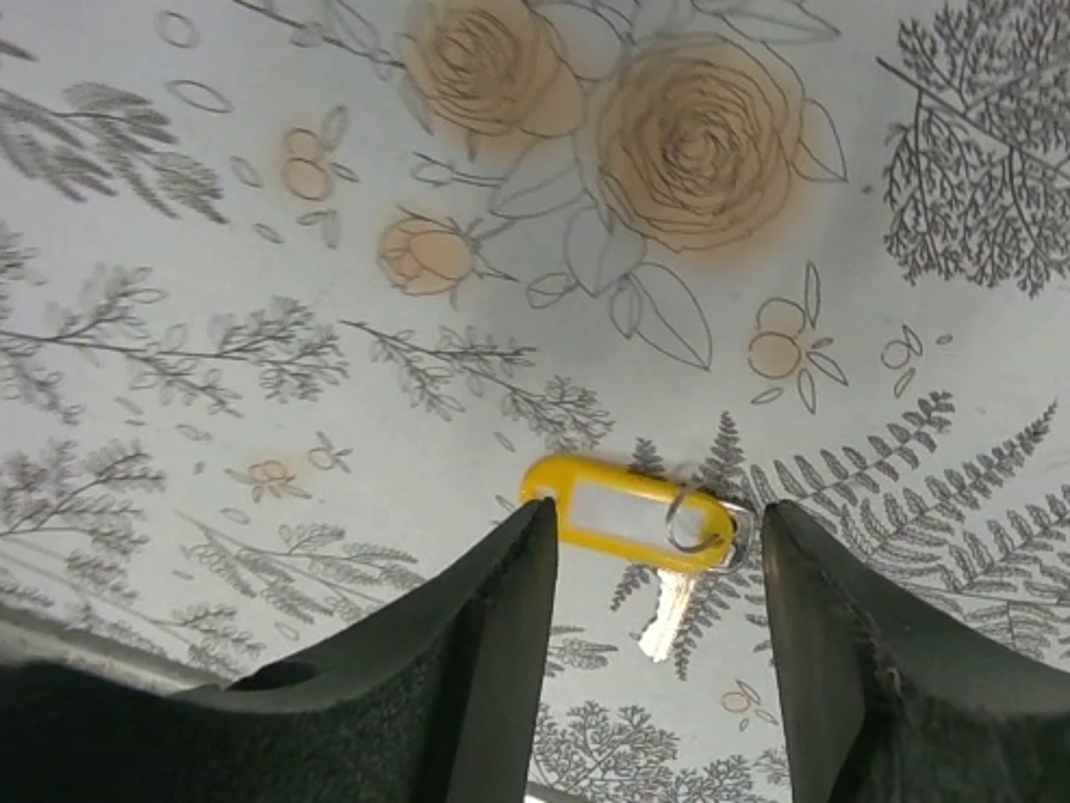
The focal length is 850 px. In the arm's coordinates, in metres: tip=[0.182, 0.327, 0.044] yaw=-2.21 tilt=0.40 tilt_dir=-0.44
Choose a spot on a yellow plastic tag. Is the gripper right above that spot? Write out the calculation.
Yellow plastic tag: at (617, 511)
Going straight down, the gripper lands at: (677, 420)
Offset right in the picture ~ -0.013 m
Offset up in the picture ~ -0.023 m
Picture right, in the arm's axes = (cos(yaw), sin(yaw)) = (cos(-2.21), sin(-2.21)) = (-0.597, -0.803)
Picture up, in the arm's axes = (-sin(yaw), cos(yaw)) = (0.803, -0.597)
Move = offset right * picture right + offset up * picture up = -0.013 * (-0.597, -0.803) + (-0.023) * (0.803, -0.597) = (-0.011, 0.024) m
Target = tip + move = (0.182, 0.327) + (-0.011, 0.024) = (0.171, 0.351) m
Length of the move = sqrt((-0.011)**2 + 0.024**2) = 0.026 m
Lined up (within 0.02 m)? 0.026 >= 0.02, so no
